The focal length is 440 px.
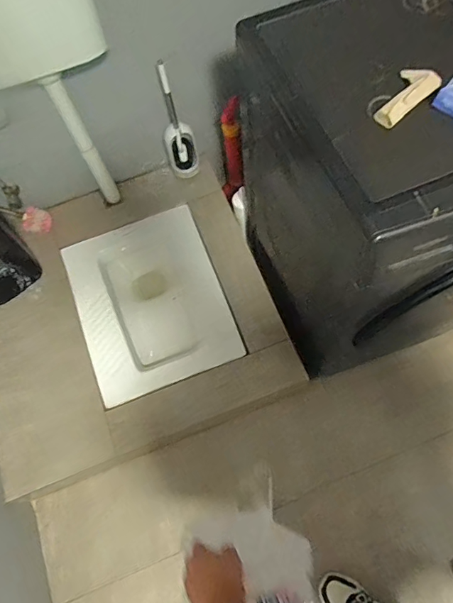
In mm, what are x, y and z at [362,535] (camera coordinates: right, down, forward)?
(378, 653, 1223)

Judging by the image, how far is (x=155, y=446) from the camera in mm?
1272

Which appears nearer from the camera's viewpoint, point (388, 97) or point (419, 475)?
point (388, 97)

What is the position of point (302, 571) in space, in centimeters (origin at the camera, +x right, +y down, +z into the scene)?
(20.4, 73.0, 118.7)

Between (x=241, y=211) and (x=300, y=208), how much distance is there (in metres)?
0.55

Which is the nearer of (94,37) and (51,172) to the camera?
(94,37)

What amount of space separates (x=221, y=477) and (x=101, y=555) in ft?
1.28

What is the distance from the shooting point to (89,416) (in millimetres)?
1307

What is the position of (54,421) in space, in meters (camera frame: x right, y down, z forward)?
(-0.505, 0.353, 1.289)

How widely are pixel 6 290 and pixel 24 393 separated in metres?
0.36

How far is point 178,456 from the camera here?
4.197ft

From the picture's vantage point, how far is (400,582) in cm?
117.2

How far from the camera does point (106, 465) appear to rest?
127.8 centimetres

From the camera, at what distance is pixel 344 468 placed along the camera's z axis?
1.29 metres

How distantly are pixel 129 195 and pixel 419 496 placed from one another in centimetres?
137.5

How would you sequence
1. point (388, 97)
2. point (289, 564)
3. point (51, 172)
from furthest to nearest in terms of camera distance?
point (51, 172) > point (289, 564) > point (388, 97)

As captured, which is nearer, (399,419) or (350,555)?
(350,555)

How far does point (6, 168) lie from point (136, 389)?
81.9 cm

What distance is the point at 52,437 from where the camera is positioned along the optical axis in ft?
4.20

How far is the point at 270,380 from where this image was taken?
1318mm

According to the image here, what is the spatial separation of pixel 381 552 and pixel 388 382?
0.48 m

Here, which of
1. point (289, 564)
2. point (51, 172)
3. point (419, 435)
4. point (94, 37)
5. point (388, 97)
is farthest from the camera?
point (51, 172)

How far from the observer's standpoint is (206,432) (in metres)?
1.30
